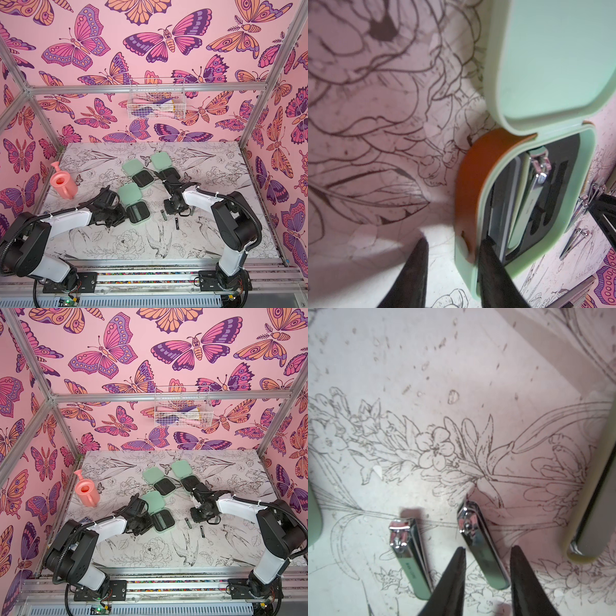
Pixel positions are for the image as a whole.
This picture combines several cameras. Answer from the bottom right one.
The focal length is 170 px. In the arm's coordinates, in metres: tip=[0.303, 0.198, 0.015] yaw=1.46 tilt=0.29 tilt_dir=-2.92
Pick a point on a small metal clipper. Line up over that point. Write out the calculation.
Small metal clipper: at (477, 540)
Spot straight below the gripper: (488, 557)
Error right in the picture ≈ -0.005 m
Error up in the picture ≈ 0.012 m
Picture right, in the arm's axes = (cos(yaw), sin(yaw)) = (cos(1.46), sin(1.46)) = (0.111, 0.994)
Picture up, in the arm's axes = (-sin(yaw), cos(yaw)) = (-0.994, 0.111)
Move = error right × picture right + error up × picture up = -0.005 × (0.111, 0.994) + 0.012 × (-0.994, 0.111) = (-0.012, -0.004) m
New position = tip + move = (0.303, 0.198) + (-0.012, -0.004) = (0.291, 0.194) m
Length of the move = √((-0.012)² + (-0.004)²) = 0.013 m
Already lined up (within 0.02 m)? 0.013 < 0.02, so yes
